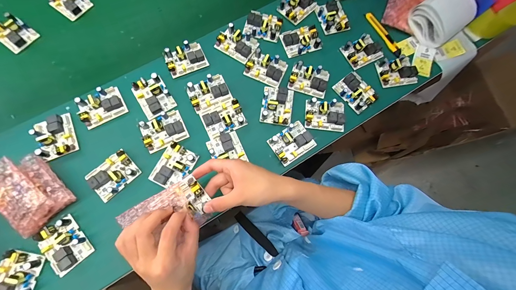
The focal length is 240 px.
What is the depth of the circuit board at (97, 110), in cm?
46.1
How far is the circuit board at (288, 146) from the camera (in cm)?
45.9
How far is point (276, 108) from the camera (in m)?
0.47
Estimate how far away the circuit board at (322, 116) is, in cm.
47.5
